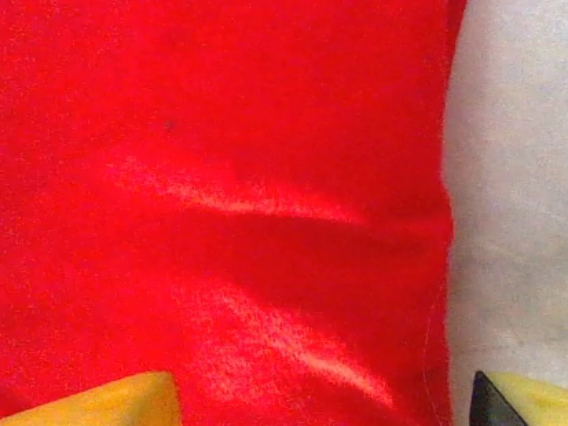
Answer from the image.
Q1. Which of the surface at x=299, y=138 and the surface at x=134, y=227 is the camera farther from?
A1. the surface at x=134, y=227

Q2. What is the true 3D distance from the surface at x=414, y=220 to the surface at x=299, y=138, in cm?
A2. 2.8 centimeters

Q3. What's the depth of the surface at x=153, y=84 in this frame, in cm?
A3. 12.3 centimeters

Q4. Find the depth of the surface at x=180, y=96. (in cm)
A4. 12.0 centimeters

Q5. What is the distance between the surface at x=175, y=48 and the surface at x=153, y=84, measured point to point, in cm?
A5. 1.0 centimeters

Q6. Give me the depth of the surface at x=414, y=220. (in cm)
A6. 10.4 centimeters

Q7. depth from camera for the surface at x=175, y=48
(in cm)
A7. 11.9 centimeters

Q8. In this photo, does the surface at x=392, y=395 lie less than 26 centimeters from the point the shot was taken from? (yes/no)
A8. yes

